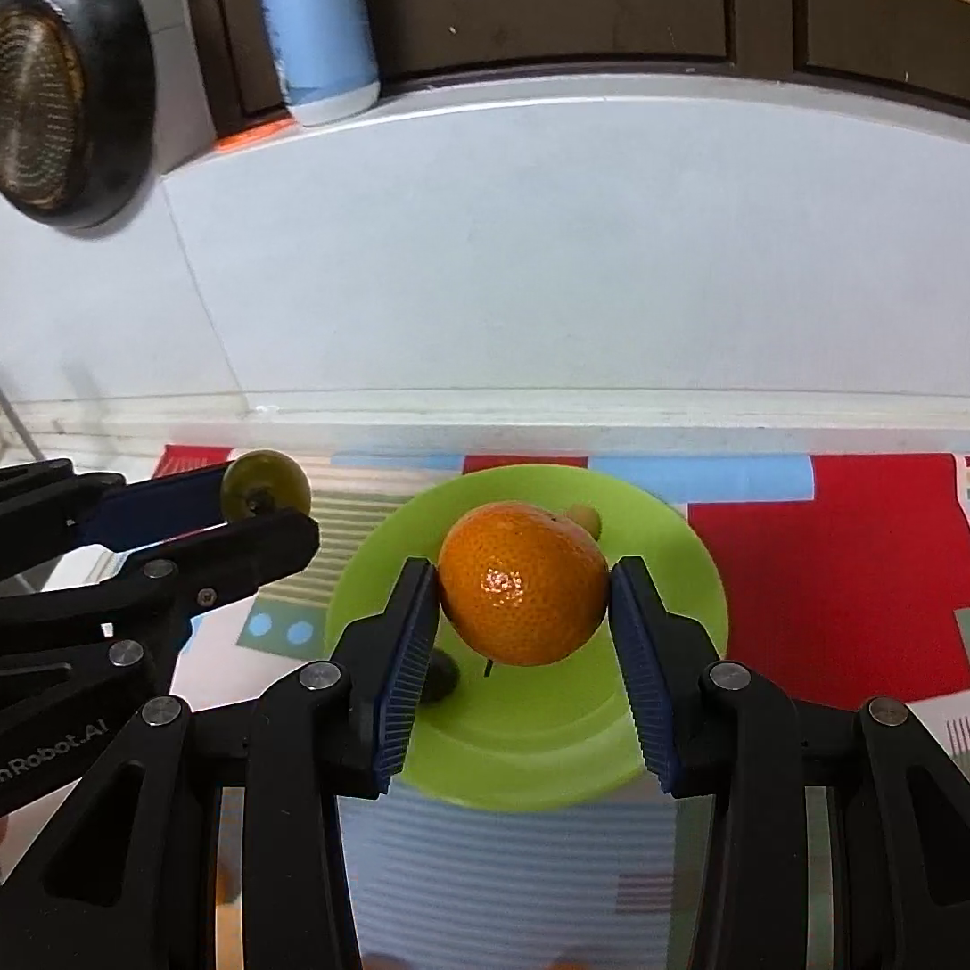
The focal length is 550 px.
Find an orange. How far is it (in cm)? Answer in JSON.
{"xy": [522, 573], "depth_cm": 10.9}
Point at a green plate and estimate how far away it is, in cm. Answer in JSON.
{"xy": [517, 738], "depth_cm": 23.9}
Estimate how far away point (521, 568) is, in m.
0.110
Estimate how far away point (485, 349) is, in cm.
34.9
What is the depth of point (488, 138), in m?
0.259
